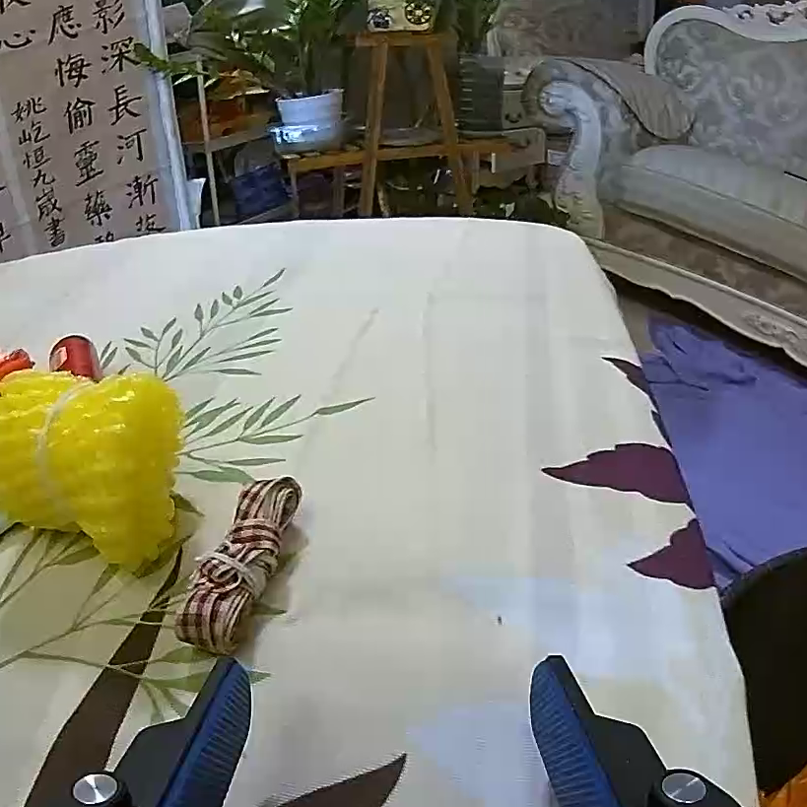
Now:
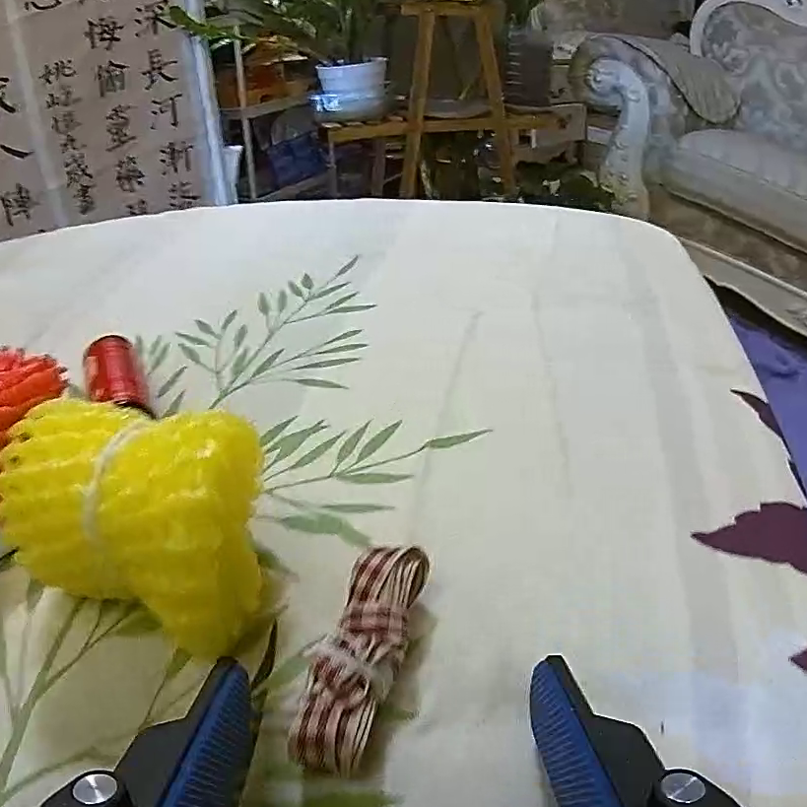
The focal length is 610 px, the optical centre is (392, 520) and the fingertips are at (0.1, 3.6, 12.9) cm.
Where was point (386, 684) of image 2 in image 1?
[258, 581]
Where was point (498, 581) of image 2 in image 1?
[365, 510]
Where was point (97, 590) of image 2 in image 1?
[47, 521]
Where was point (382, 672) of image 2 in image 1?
[254, 570]
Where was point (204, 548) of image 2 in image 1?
[120, 469]
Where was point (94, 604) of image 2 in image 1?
[45, 536]
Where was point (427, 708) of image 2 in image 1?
[295, 606]
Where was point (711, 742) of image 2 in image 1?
[548, 633]
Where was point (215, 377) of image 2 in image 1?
[152, 371]
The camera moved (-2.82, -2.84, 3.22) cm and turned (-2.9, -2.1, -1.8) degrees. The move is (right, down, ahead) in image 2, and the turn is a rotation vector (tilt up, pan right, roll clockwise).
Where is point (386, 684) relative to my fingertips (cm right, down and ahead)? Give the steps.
In image 1: (258, 581)
Lens distortion: small
With the camera's turn undone = (258, 581) rotated by (2.9, 2.1, 1.8) degrees = (280, 546)
Disparity in y = 546 - 684 = -138 px
Pixels from centre = 546 - 520 = 26 px
Depth = (focal length · move down - pixels from centre · move ahead) / disparity = (610 · (-2.84) - 26 · 3.22) / (-138) = (-1732.4 - 83.72) / (-138) = -1816.12 / (-138) = 13.2 cm
Right of the camera = (x - centre x) · depth / focal length = (386 - 392) · 13.2 / 610 = -0.1 cm
Down from the camera = (y - centre y) · depth / focal length = (684 - 520) · 13.2 / 610 = 3.5 cm
From the fingertips = (right, down, depth) - fingertips = (-0.1, 3.5, 13.2) - (0.1, 3.6, 12.9) = (-0.2, -0.1, 0.3) cm
Between the fingers? yes
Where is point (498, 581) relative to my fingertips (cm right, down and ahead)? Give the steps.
In image 1: (365, 510)
Lens distortion: small
With the camera's turn undone = (365, 510) rotated by (2.9, 2.1, 1.8) degrees = (388, 479)
Disparity in x = 388 - 498 = -110 px
Pixels from centre = 388 - 392 = -4 px
Depth = (focal length · move right - pixels from centre · move ahead) / disparity = (610 · (-2.82) - (-4) · 3.22) / (-110) = (-1720.2 - (-12.88)) / (-110) = -1707.32 / (-110) = 15.5 cm
Right of the camera = (x - centre x) · depth / focal length = (498 - 392) · 15.5 / 610 = 2.7 cm
Down from the camera = (y - centre y) · depth / focal length = (581 - 520) · 15.5 / 610 = 1.6 cm
From the fingertips = (right, down, depth) - fingertips = (2.7, 1.6, 15.5) - (0.1, 3.6, 12.9) = (2.6, -2.0, 2.6) cm
Between the fingers? no
